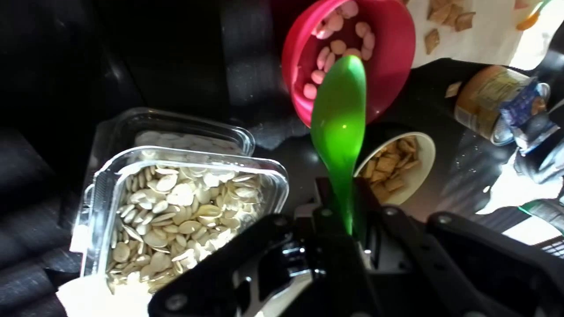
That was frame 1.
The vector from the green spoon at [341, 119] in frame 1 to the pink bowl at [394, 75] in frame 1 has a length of 18 cm.
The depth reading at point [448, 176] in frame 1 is 53 cm.
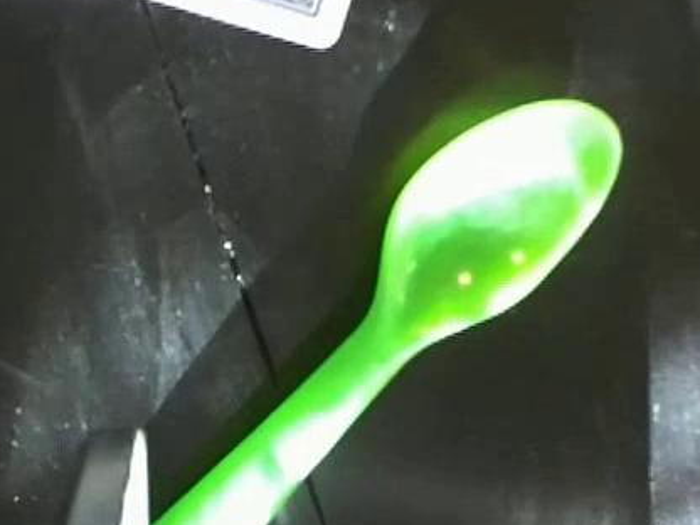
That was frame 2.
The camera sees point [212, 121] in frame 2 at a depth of 23 cm.
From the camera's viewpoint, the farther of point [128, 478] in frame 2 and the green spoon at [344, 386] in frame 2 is the green spoon at [344, 386] in frame 2.
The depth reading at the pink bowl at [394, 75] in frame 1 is 30 cm.
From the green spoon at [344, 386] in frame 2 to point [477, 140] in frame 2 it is 5 cm.
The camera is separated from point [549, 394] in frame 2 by 26 cm.
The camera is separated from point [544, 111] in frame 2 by 23 cm.
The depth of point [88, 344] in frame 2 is 25 cm.
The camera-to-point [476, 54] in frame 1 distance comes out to 38 cm.
